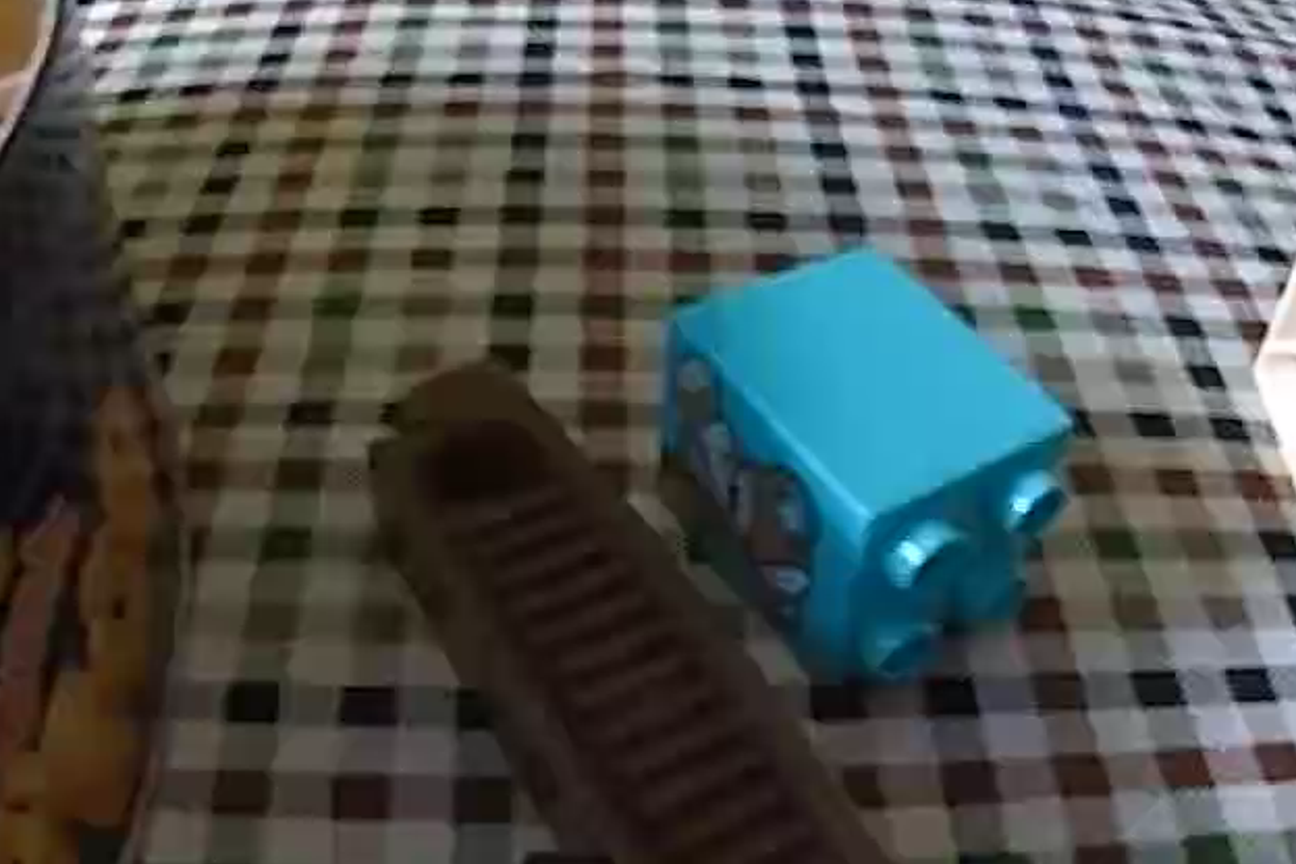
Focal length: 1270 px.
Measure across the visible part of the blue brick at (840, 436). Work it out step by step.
Real size ≈ 5.2 cm
Opposite edges: (707, 292), (1008, 617)
Apparent size = √((1008 − 707)² + (617 − 292)²) = 443 px
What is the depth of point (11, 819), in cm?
9.8
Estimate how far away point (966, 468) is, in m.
0.13
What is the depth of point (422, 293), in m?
0.19
